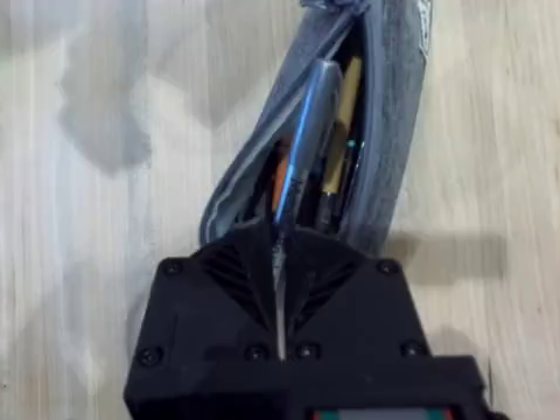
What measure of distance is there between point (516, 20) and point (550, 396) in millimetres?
251

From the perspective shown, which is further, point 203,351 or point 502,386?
point 502,386

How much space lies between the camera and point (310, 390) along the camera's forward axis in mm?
111

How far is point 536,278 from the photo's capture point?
28.3cm

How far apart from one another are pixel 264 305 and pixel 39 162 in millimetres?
260

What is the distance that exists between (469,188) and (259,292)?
197mm

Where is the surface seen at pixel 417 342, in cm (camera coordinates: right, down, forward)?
(4.2, 4.1, 13.3)

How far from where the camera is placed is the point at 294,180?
0.19m

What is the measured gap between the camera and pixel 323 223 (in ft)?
0.86

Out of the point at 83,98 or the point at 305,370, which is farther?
the point at 83,98

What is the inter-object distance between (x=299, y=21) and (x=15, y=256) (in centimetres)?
27.5

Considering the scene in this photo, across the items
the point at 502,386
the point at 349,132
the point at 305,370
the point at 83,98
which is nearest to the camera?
the point at 305,370

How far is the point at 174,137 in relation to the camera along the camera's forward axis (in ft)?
1.03

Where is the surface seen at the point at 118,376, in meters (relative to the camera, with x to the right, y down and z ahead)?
(-0.117, 0.121, 0.311)

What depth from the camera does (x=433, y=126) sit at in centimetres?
29.4

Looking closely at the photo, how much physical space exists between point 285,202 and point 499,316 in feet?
0.61

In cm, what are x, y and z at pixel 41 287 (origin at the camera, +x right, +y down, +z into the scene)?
(-17.9, 5.8, 32.0)

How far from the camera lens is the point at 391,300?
0.15 meters

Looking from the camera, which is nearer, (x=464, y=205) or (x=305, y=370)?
(x=305, y=370)

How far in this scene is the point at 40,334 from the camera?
1.045ft

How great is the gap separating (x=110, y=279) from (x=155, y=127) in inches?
4.61

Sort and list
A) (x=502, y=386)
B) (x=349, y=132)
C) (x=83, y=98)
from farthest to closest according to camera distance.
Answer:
(x=83, y=98)
(x=502, y=386)
(x=349, y=132)

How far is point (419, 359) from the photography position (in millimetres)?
119
